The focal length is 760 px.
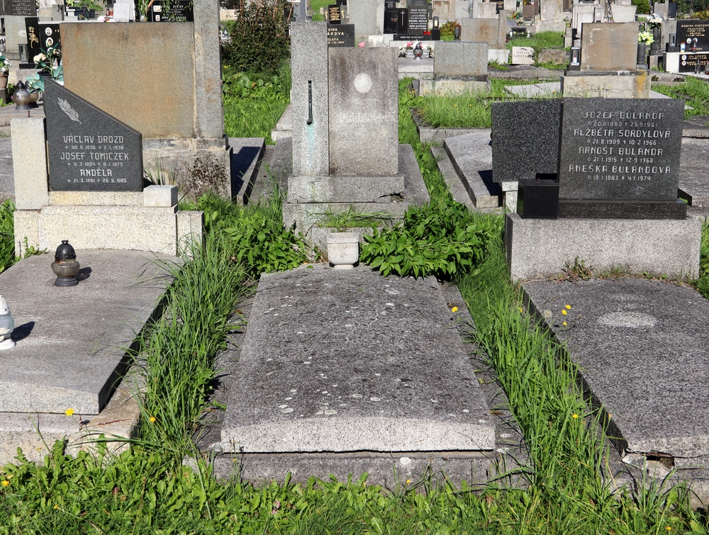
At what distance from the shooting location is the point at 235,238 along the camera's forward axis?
5332mm

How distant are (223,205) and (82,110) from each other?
1729 mm

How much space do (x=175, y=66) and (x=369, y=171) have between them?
89.5 inches

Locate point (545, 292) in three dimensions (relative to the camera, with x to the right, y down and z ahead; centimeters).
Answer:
(121, 16, 484)

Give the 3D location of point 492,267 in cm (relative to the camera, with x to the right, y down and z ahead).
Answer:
(95, 0, 523)

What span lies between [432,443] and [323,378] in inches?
25.3

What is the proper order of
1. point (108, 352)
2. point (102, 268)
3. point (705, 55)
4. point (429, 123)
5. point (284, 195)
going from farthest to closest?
point (705, 55) → point (429, 123) → point (284, 195) → point (102, 268) → point (108, 352)

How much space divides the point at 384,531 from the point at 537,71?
1669cm

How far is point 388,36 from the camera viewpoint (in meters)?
22.4

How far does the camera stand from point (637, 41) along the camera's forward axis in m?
12.6

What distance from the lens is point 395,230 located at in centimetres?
543

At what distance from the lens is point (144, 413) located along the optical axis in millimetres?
3287

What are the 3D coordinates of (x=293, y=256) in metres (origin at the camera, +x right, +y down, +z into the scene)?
(-0.44, -0.08, 5.44)

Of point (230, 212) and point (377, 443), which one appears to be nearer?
point (377, 443)

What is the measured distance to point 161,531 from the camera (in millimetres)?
2760

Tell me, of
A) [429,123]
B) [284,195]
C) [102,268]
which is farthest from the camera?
[429,123]

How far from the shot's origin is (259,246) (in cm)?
535

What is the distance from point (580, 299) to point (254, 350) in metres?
2.06

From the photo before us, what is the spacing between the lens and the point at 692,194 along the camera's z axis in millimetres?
6980

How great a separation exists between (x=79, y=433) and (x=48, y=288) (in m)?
1.69

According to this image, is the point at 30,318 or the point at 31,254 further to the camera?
the point at 31,254

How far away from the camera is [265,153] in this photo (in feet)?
31.0
